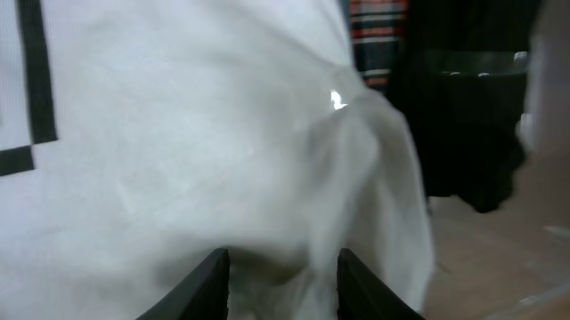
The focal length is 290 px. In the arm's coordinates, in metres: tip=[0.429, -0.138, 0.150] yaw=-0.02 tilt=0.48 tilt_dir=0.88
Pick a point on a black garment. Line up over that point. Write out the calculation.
Black garment: pixel (458, 80)
Where the gripper would land: (226, 184)
Gap right in the image ≈ 0.116 m
Gap up in the image ≈ 0.074 m
Image right, in the arm's axes = (cos(yaw), sin(yaw)) = (cos(-0.02), sin(-0.02)) = (1.000, -0.020)
Image up, in the arm's axes = (-sin(yaw), cos(yaw)) = (0.020, 1.000)
Move = gap right × image right + gap up × image up = 0.116 × (1.000, -0.020) + 0.074 × (0.020, 1.000) = (0.117, 0.072) m
New position = tip + move = (0.429, -0.138) + (0.117, 0.072) = (0.546, -0.066) m
Distance to move = √(0.117² + 0.072²) = 0.137 m
Lined up before moving (within 0.02 m)? 0.137 ≥ 0.02, so no
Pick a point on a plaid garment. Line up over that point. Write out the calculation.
Plaid garment: pixel (377, 14)
Where the gripper would land: (226, 184)
Gap right in the image ≈ 0.095 m
Gap up in the image ≈ 0.127 m
Image right, in the arm's axes = (cos(yaw), sin(yaw)) = (cos(-0.02), sin(-0.02)) = (1.000, -0.020)
Image up, in the arm's axes = (-sin(yaw), cos(yaw)) = (0.020, 1.000)
Move = gap right × image right + gap up × image up = 0.095 × (1.000, -0.020) + 0.127 × (0.020, 1.000) = (0.098, 0.125) m
New position = tip + move = (0.429, -0.138) + (0.098, 0.125) = (0.527, -0.013) m
Distance to move = √(0.098² + 0.125²) = 0.159 m
Lined up before moving (within 0.02 m)? 0.159 ≥ 0.02, so no
